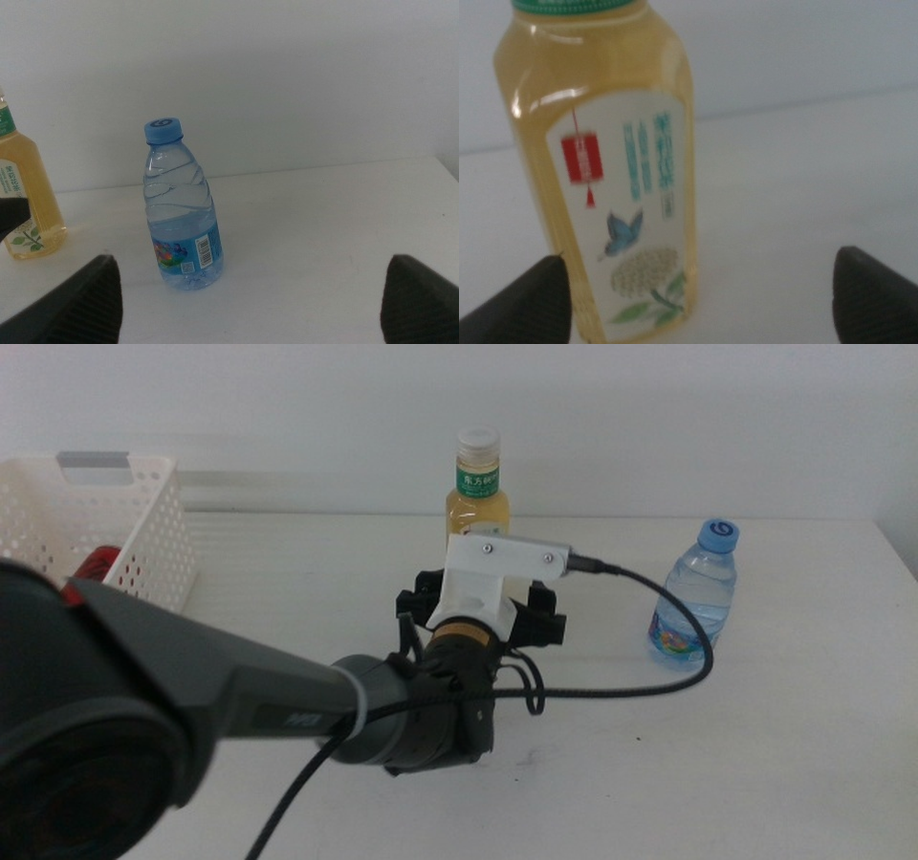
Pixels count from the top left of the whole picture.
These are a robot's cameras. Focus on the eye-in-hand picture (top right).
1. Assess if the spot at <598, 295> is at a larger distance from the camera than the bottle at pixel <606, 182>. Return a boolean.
true
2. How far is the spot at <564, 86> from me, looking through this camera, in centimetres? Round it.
17
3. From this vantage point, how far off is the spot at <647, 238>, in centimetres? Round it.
18
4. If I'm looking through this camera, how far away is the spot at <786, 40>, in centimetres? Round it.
33
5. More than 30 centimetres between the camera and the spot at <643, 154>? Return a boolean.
false
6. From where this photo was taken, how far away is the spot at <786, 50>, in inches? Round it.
13
